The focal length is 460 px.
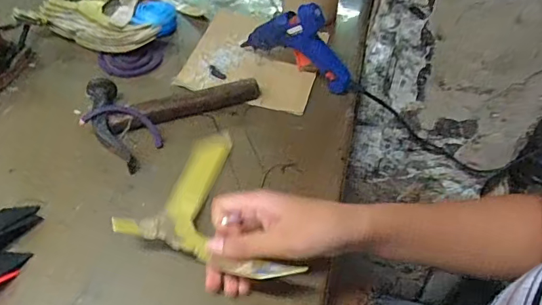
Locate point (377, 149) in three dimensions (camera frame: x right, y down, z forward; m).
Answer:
(0.148, -0.003, 0.646)

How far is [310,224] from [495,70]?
0.949 feet

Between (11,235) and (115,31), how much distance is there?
0.975ft

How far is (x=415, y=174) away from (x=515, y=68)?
198 mm

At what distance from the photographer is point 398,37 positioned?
0.538 metres

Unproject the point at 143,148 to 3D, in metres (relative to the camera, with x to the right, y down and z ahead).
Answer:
(-0.134, -0.004, 0.472)

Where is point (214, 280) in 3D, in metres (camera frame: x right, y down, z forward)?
(-0.047, 0.106, 0.370)

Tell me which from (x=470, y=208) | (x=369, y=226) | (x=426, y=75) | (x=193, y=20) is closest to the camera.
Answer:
(x=369, y=226)

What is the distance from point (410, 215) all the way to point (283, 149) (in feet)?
0.500

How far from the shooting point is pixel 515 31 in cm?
46.4

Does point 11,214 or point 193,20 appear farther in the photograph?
point 193,20

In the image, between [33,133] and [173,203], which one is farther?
[33,133]

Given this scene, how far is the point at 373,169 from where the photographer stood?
0.659 metres

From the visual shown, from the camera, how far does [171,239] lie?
0.370 metres

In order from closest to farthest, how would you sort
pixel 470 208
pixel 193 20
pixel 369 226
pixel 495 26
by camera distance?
1. pixel 369 226
2. pixel 470 208
3. pixel 495 26
4. pixel 193 20

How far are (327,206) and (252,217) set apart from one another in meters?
0.060

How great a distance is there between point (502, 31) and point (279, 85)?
0.235 metres

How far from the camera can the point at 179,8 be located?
64.9 cm

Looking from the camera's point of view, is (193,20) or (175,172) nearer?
(175,172)

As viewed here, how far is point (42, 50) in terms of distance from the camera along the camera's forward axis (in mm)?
569

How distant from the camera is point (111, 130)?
0.470 m

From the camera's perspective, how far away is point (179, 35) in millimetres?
613

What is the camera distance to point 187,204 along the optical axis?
1.356 feet
